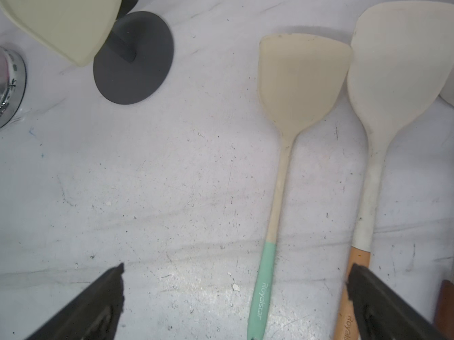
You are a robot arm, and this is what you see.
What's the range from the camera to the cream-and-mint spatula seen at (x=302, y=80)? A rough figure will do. 0.25 m
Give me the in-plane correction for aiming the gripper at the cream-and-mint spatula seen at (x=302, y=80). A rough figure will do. right by 0.07 m; up by 0.04 m
